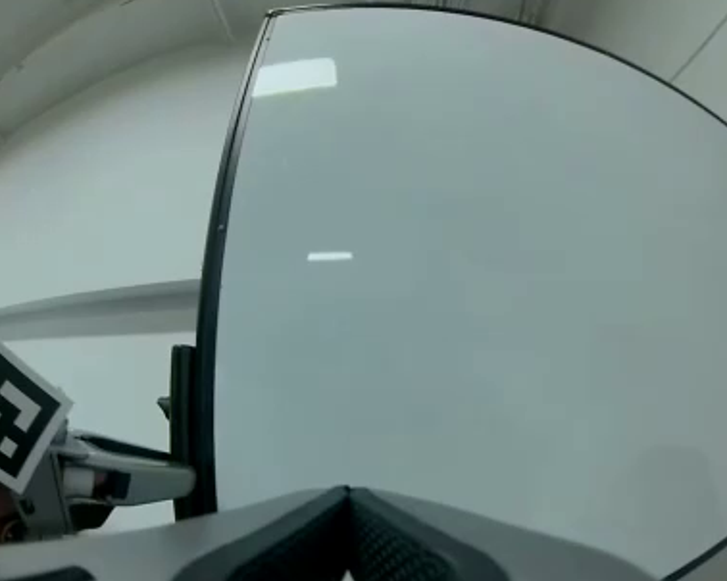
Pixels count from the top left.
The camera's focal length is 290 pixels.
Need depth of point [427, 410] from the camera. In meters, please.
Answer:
0.223 meters.
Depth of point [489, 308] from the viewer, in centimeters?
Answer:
25.2 centimeters.
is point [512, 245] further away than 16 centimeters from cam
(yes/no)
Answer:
Yes.
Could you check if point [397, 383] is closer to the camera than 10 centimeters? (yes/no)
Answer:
No.
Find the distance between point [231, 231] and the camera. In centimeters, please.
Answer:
26.5 centimeters.
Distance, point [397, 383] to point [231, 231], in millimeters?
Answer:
208 millimeters.
